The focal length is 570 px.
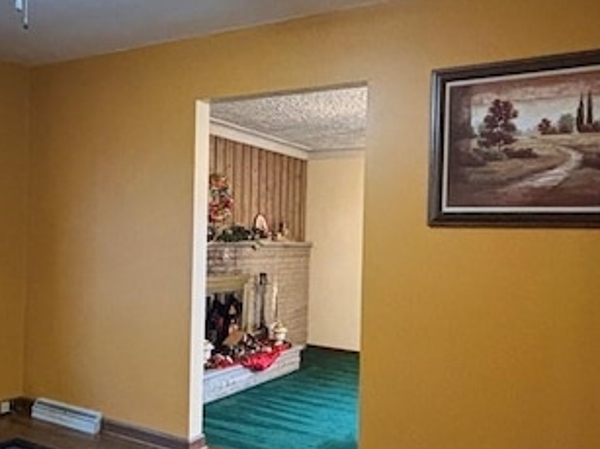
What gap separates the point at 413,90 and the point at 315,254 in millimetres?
4675

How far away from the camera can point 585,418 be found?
2.50 meters

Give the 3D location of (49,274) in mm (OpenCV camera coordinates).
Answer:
(-1859, 372, 4150)

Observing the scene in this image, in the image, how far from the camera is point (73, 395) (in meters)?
3.97

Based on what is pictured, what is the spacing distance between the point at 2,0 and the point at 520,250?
2914 millimetres

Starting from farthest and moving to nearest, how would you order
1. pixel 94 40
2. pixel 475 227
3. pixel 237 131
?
pixel 237 131 → pixel 94 40 → pixel 475 227

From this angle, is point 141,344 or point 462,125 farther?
point 141,344

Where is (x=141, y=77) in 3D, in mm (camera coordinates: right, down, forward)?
(-1057, -973, 3786)

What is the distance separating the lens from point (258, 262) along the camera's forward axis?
635cm

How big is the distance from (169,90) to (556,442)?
9.53 feet

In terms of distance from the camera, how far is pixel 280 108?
5079mm

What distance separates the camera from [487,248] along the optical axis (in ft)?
8.90

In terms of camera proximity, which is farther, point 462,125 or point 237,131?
point 237,131

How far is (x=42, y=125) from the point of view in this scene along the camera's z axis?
4224mm

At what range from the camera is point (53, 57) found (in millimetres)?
4052

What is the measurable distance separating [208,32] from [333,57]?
33.8 inches

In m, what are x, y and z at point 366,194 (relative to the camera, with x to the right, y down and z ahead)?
(0.34, -0.15, 3.03)

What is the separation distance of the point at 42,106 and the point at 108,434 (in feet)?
7.98

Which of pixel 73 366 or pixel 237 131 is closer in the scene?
pixel 73 366

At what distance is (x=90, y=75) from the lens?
400cm

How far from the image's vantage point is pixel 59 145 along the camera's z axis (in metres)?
4.13

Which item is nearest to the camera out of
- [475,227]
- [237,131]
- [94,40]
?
[475,227]

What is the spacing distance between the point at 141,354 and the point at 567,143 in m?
2.77
